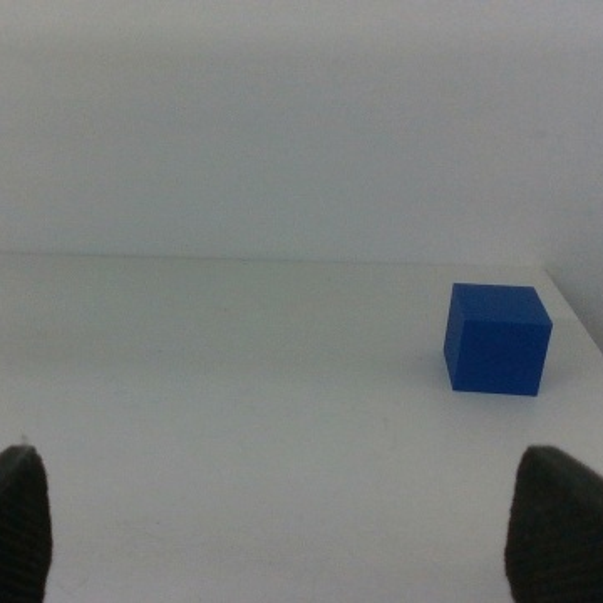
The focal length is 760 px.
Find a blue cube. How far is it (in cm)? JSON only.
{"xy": [498, 334], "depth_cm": 45.2}
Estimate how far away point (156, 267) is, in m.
0.641
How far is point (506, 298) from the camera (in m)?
0.476
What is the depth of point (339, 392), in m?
0.474
